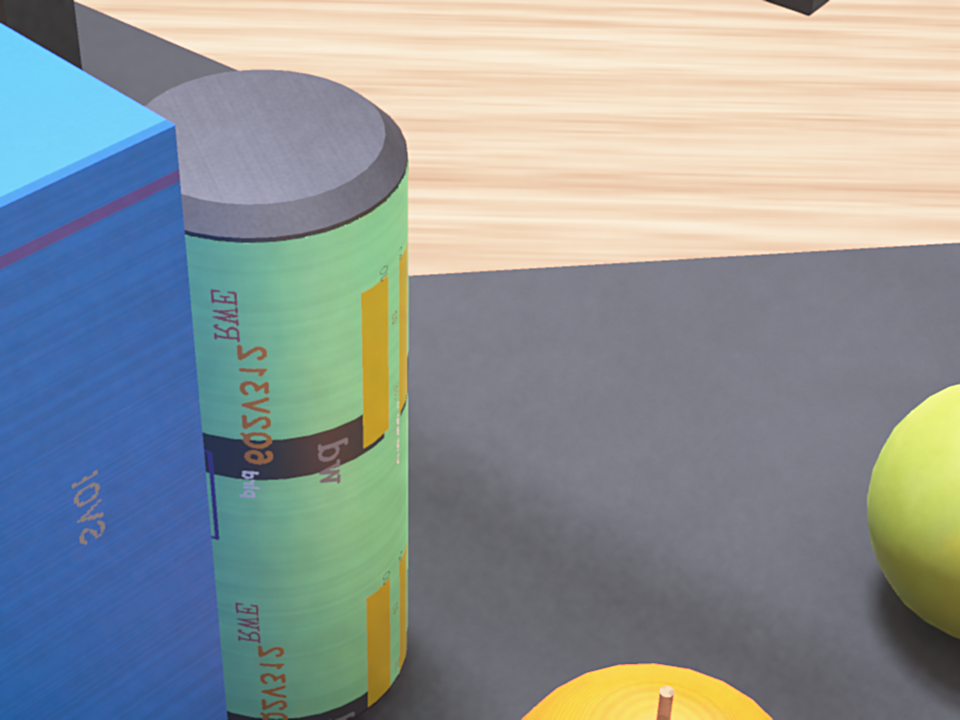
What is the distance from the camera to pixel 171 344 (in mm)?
257

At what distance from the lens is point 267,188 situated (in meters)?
0.314

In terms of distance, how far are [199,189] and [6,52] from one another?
66mm

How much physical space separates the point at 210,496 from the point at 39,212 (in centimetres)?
12.8

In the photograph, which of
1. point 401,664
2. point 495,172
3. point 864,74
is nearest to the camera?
point 401,664

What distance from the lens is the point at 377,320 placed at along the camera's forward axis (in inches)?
13.15

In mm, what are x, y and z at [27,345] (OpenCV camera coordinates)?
(-57, -2, 236)

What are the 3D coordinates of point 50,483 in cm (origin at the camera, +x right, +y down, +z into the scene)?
(-5.8, 1.7, 25.1)

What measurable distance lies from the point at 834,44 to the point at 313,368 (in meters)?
0.360

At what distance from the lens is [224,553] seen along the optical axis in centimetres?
35.6

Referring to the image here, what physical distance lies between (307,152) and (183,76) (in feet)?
0.909

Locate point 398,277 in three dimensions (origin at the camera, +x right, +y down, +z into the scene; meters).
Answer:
(-0.015, -0.015, 0.336)

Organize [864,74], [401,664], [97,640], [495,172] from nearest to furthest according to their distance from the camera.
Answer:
[97,640] → [401,664] → [495,172] → [864,74]

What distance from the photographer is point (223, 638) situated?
0.372m

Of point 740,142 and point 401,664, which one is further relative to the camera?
point 740,142

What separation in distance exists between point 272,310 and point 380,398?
35 millimetres

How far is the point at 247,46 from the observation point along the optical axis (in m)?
0.626

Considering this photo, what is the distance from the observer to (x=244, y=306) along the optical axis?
1.044ft

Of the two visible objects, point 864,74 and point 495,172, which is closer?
point 495,172

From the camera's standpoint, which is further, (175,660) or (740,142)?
(740,142)

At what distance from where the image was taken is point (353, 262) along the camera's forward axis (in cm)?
32.1

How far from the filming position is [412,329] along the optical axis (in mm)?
505
